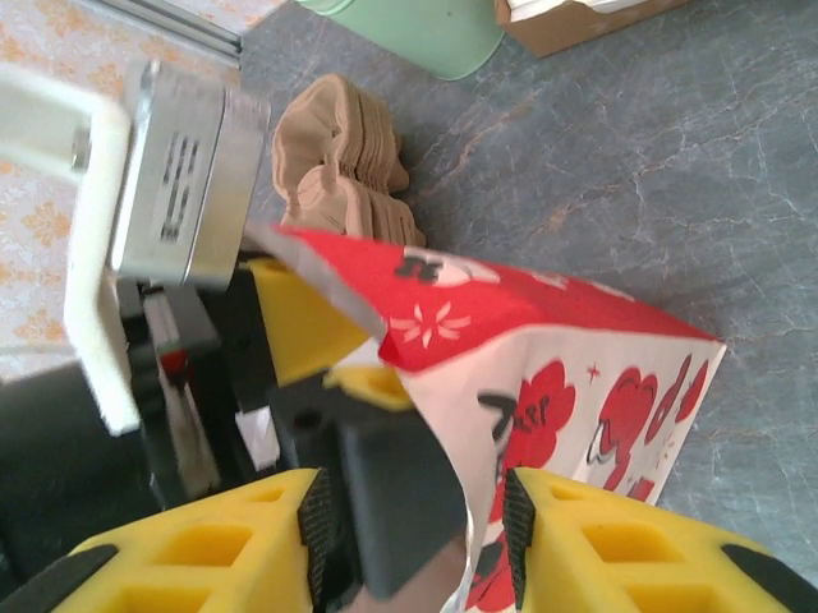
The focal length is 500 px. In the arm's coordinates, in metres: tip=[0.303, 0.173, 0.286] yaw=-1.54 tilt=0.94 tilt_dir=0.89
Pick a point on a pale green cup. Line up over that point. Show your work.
Pale green cup: at (447, 37)
Going straight down, the gripper lands at: (757, 398)
Gap right in the picture ~ -0.181 m
Gap up in the picture ~ 0.277 m
Picture right, in the arm's axes = (cos(yaw), sin(yaw)) = (cos(-1.54), sin(-1.54)) = (0.031, -1.000)
Picture up, in the arm's axes = (-sin(yaw), cos(yaw)) = (1.000, 0.031)
Move = gap right * picture right + gap up * picture up = -0.181 * (0.031, -1.000) + 0.277 * (1.000, 0.031) = (0.271, 0.190) m
New position = tip + move = (0.303, 0.173) + (0.271, 0.190) = (0.574, 0.363) m
Length of the move = sqrt(0.271**2 + 0.190**2) = 0.331 m
Lined up already (within 0.02 m)? 0.331 >= 0.02, so no
